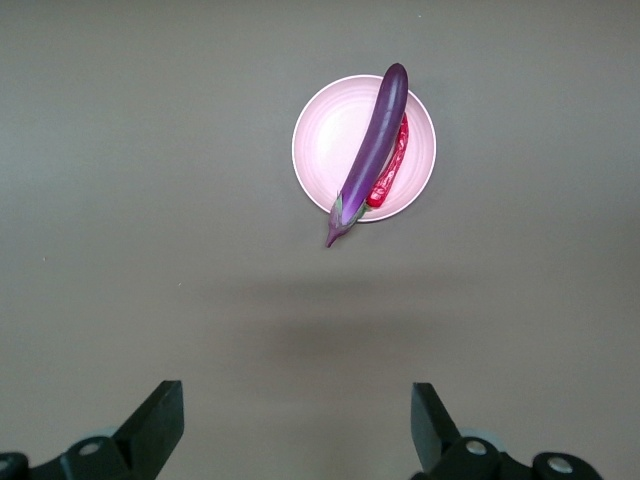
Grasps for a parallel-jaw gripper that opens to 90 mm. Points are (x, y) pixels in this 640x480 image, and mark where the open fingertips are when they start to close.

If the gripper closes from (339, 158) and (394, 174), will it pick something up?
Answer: Yes

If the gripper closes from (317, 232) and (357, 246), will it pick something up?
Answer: No

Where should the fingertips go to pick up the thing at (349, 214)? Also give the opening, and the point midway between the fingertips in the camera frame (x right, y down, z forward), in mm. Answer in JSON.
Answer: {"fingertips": [[347, 156], [388, 172]], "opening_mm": 58, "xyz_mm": [60, -107, 520]}

